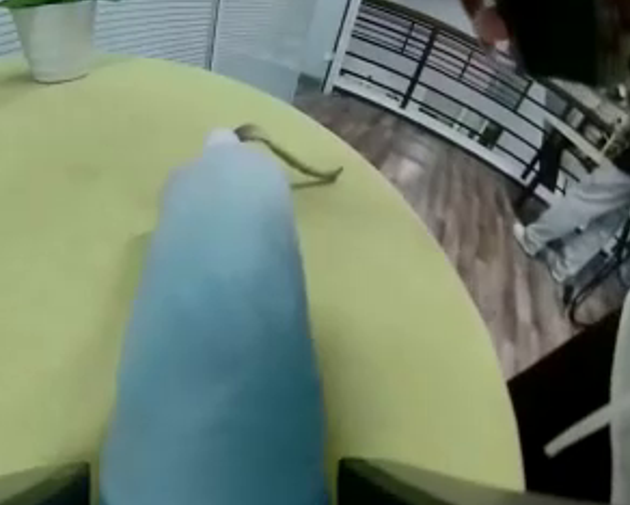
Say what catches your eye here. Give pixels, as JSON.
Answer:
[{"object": "umbrella", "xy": [216, 400]}]

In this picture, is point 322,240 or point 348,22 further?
point 348,22

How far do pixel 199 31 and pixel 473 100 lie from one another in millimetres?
2736

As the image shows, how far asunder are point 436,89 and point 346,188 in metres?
3.369

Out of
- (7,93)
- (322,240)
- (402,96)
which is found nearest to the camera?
(322,240)

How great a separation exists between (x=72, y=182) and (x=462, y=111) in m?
3.566

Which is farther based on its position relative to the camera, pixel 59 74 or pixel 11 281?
pixel 59 74

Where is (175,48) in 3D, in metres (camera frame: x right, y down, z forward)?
(-0.458, -0.778, 1.054)

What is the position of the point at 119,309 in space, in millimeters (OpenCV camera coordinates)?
(-89, 25, 129)

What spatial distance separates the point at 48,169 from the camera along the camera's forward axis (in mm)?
183

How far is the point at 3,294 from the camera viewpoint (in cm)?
10.8

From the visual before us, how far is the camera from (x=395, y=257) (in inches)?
9.44

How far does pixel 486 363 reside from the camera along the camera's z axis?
0.200 meters

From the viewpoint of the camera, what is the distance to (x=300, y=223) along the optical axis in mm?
227

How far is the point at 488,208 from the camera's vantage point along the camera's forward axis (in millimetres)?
2263

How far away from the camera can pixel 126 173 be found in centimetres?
20.5

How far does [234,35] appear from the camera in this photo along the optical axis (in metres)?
1.357

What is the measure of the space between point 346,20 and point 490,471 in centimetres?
352.2
